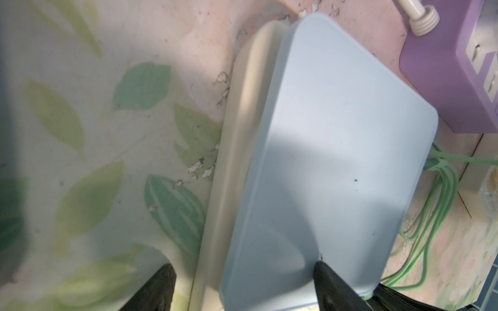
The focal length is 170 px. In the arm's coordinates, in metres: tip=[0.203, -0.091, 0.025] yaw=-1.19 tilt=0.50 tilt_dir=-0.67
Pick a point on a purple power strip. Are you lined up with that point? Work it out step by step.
Purple power strip: pixel (436, 67)
Where the gripper would land: (243, 265)
Gap right in the picture ≈ 0.154 m
Gap up in the picture ≈ 0.107 m
Picture right, in the arm's axes = (cos(yaw), sin(yaw)) = (cos(-1.19), sin(-1.19)) = (0.372, -0.928)
Picture up, in the arm's axes = (-sin(yaw), cos(yaw)) = (0.928, 0.372)
Move = gap right * picture right + gap up * picture up = 0.154 * (0.372, -0.928) + 0.107 * (0.928, 0.372) = (0.157, -0.103) m
New position = tip + move = (0.203, -0.091) + (0.157, -0.103) = (0.360, -0.194) m
Length of the move = sqrt(0.157^2 + (-0.103)^2) = 0.188 m
Lined up (within 0.02 m)? 0.188 >= 0.02, so no
